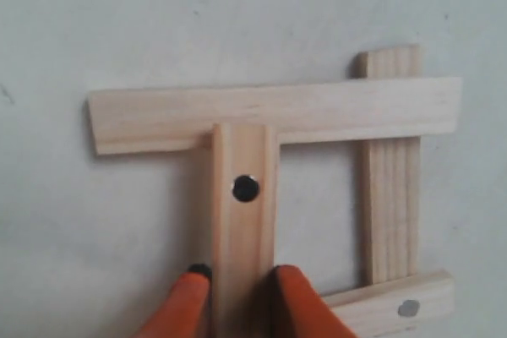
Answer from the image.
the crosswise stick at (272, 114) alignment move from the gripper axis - 0.3 inches to the right, 1.9 inches up
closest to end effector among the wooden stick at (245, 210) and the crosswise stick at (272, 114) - the wooden stick
